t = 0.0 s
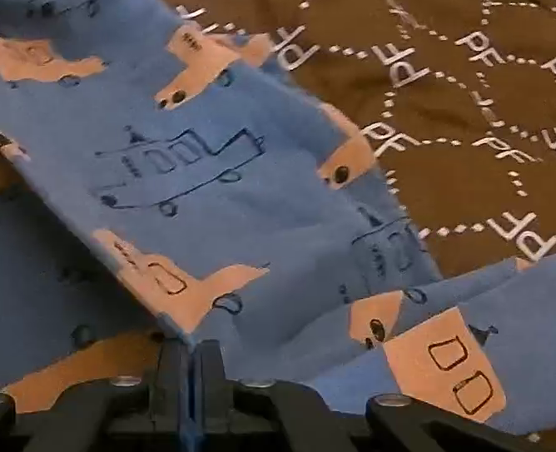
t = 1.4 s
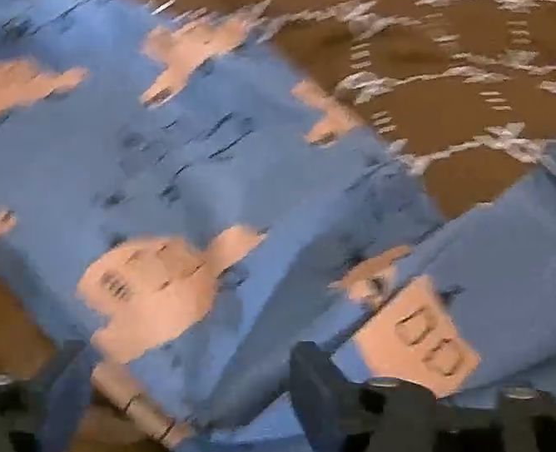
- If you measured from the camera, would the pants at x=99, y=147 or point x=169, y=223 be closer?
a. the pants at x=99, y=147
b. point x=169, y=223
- b
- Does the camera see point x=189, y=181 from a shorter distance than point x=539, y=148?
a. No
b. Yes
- b
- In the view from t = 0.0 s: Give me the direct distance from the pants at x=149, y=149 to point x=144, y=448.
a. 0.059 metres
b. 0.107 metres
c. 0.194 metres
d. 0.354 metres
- c
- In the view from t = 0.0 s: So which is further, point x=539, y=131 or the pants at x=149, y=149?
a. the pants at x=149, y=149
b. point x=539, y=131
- b
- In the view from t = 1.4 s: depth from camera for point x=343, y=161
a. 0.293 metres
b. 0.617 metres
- a
